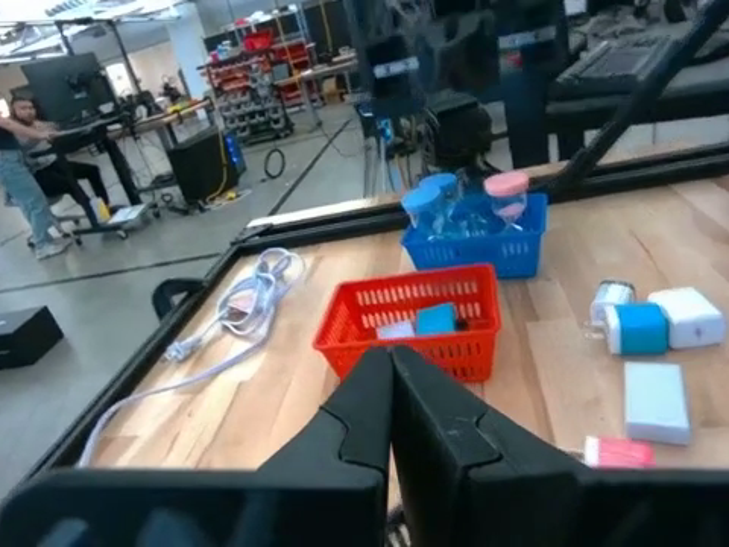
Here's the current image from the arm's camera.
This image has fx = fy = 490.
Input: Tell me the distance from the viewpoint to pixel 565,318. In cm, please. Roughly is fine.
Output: 45 centimetres.
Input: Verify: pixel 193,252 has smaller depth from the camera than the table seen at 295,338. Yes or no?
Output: No.
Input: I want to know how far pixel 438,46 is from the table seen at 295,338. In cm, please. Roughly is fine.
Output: 32 centimetres.
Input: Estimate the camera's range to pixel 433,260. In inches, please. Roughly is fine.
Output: 21 inches.
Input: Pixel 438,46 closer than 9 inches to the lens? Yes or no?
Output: No.
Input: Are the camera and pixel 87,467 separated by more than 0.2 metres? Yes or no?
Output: Yes.
